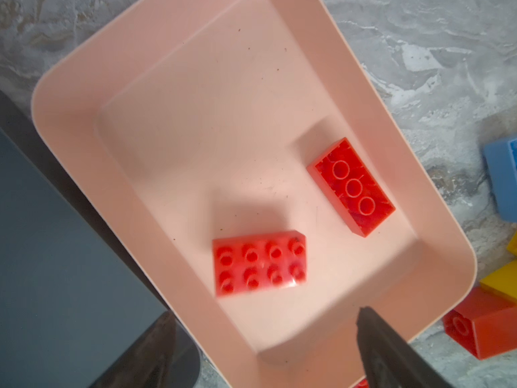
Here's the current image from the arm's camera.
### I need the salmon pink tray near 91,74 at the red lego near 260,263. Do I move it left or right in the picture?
right

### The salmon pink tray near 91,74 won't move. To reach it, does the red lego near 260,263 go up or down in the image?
up

